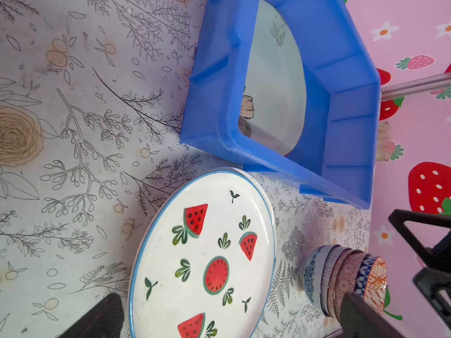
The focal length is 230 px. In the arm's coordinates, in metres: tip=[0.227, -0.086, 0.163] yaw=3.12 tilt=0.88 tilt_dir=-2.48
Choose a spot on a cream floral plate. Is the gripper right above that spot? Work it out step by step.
Cream floral plate: pixel (203, 269)
Spot straight below the gripper: (113, 242)
Gap right in the picture ≈ 0.086 m
Gap up in the picture ≈ -0.038 m
Picture right, in the arm's axes = (cos(yaw), sin(yaw)) = (cos(3.12), sin(3.12)) = (-1.000, 0.022)
Picture up, in the arm's axes = (-sin(yaw), cos(yaw)) = (-0.022, -1.000)
Move = gap right × picture right + gap up × picture up = 0.086 × (-1.000, 0.022) + (-0.038) × (-0.022, -1.000) = (-0.085, 0.040) m
New position = tip + move = (0.227, -0.086) + (-0.085, 0.040) = (0.142, -0.046) m
Distance to move = √((-0.085)² + 0.040²) = 0.094 m
Lined up (within 0.02 m)? 0.094 ≥ 0.02, so no
